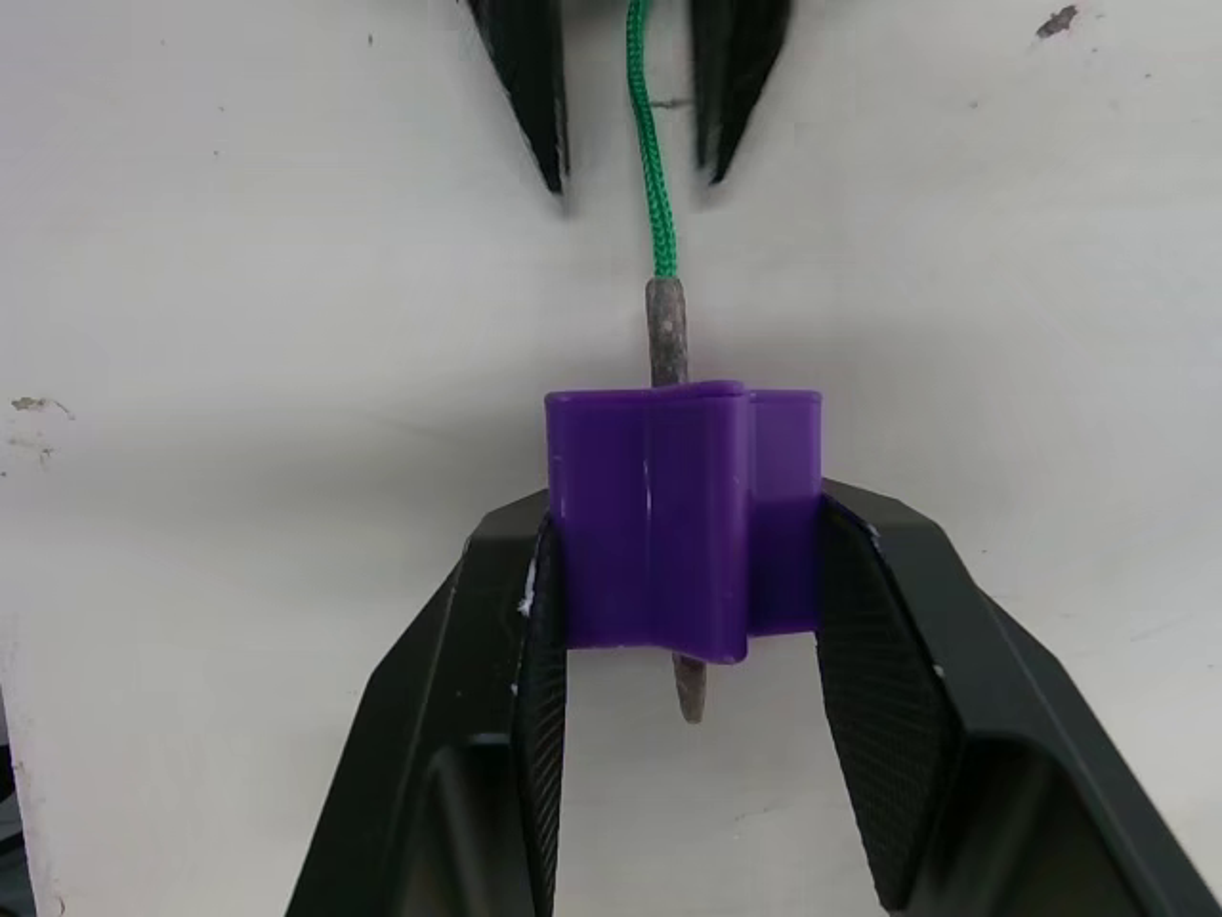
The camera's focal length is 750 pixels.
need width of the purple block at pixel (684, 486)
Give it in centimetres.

I'd estimate 2.9 cm.

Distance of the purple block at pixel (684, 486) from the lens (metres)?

About 0.080 m from the camera.

